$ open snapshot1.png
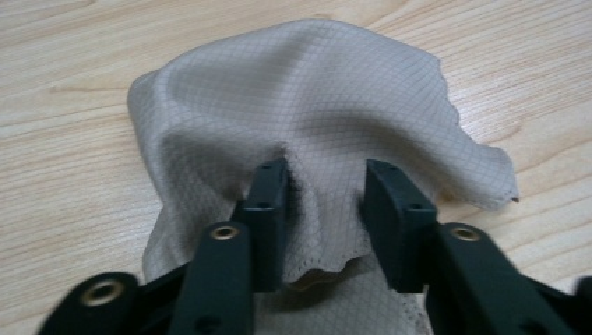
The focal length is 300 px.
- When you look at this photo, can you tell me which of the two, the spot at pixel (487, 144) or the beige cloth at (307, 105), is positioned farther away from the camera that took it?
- The spot at pixel (487, 144).
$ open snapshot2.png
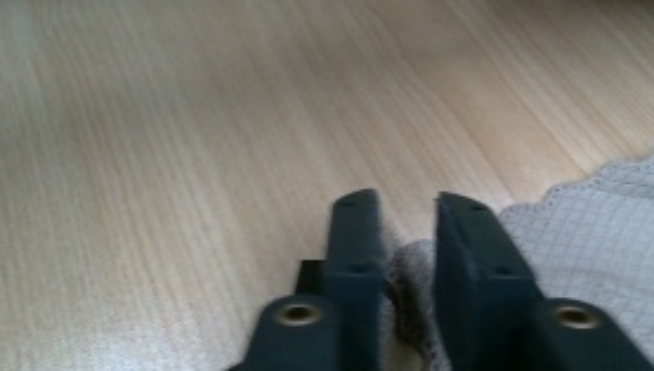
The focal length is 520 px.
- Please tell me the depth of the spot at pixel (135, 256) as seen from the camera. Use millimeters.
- 115 millimeters.
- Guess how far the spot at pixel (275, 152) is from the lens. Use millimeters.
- 130 millimeters.
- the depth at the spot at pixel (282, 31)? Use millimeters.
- 152 millimeters.
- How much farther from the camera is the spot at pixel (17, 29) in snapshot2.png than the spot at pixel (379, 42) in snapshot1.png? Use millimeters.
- 40 millimeters.
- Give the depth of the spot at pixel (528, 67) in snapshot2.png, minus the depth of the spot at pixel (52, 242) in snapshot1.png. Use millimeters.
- 33 millimeters.
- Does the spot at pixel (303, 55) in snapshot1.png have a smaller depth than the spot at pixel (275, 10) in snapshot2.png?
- Yes.
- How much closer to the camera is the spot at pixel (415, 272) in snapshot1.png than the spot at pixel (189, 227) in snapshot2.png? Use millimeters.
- 45 millimeters.
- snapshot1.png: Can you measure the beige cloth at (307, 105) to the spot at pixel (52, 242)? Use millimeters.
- 107 millimeters.
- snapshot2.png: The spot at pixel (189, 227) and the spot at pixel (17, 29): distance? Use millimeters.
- 84 millimeters.
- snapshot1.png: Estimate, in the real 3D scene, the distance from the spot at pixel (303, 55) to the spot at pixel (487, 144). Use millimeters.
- 85 millimeters.
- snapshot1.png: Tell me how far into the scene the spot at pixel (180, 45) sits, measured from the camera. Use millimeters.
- 153 millimeters.
